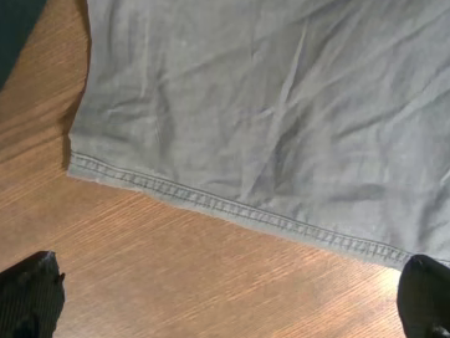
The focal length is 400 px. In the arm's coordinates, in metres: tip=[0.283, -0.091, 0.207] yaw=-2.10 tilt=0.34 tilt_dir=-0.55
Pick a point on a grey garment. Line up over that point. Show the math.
Grey garment: pixel (359, 92)
Going straight down, the gripper lands at: (229, 147)
Error right in the image ≈ 0.095 m
Error up in the image ≈ 0.043 m
Image right, in the arm's axes = (cos(yaw), sin(yaw)) = (cos(-2.10), sin(-2.10)) = (-0.505, -0.863)
Image up, in the arm's axes = (-sin(yaw), cos(yaw)) = (0.863, -0.505)
Move = error right × image right + error up × image up = 0.095 × (-0.505, -0.863) + 0.043 × (0.863, -0.505) = (-0.011, -0.104) m
New position = tip + move = (0.283, -0.091) + (-0.011, -0.104) = (0.272, -0.195) m
Length of the move = √((-0.011)² + (-0.104)²) = 0.105 m
Lined up before the move (within 0.02 m)? 0.105 ≥ 0.02, so no
